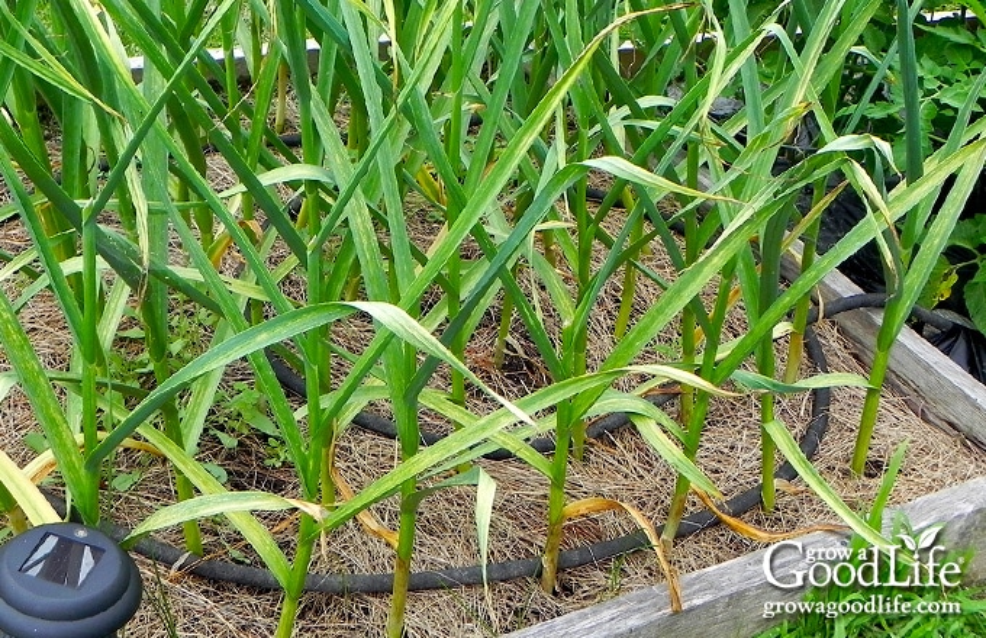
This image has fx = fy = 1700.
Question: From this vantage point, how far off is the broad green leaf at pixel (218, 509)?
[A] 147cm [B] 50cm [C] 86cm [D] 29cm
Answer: A

